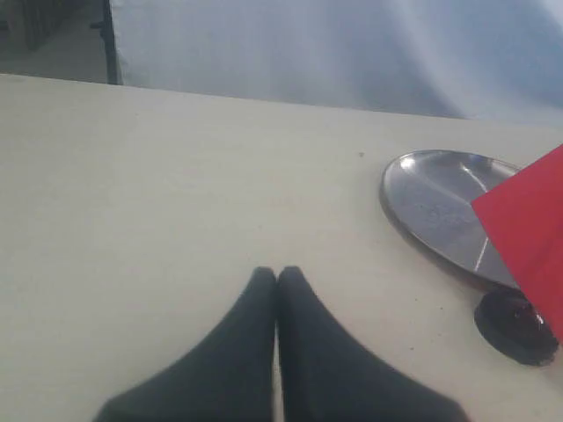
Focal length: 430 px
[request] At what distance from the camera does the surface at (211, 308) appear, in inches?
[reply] 13.0
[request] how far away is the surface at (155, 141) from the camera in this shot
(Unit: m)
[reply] 0.528
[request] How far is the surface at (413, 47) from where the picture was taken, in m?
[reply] 0.793
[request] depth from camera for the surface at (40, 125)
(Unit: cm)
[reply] 52.3
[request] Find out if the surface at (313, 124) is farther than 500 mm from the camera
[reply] yes
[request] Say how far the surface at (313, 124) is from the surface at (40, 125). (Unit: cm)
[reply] 35.6
